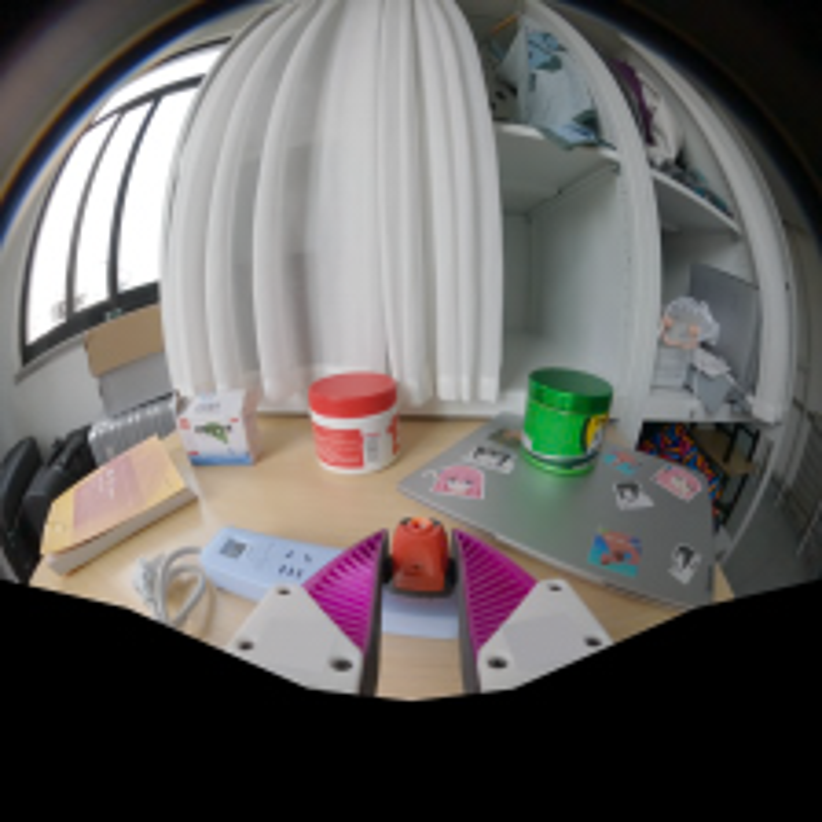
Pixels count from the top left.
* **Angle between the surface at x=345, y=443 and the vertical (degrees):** 0 deg
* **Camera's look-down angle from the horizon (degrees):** 23 deg
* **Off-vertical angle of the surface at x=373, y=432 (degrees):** 0 deg
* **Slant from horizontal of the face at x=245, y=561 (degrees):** 3 deg
